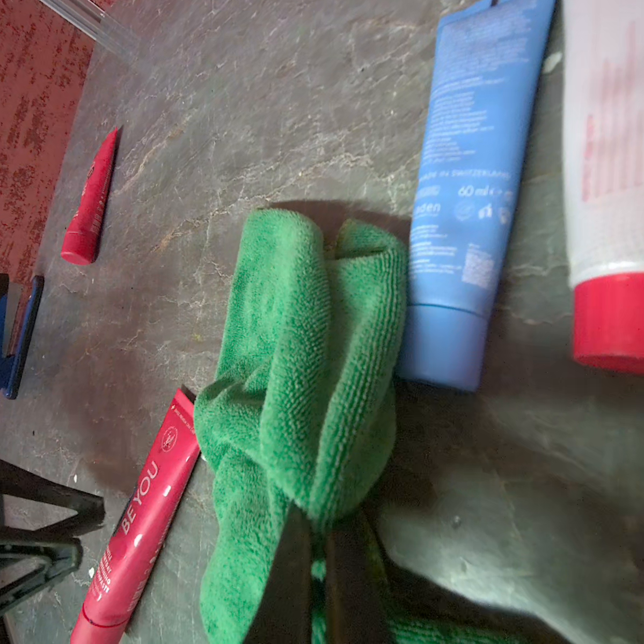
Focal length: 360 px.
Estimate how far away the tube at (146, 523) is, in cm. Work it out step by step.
Physical size ≈ 3.0 cm
Endpoints: (123, 513), (167, 532)
Size in pixels = sqrt((167 - 123)^2 + (532 - 513)^2) = 48 px
Depth = focal length * physical size / size in pixels = 360 * 3.0 / 48 = 22.5 cm
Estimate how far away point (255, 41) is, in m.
0.27
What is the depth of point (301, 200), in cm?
20.6
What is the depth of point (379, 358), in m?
0.11
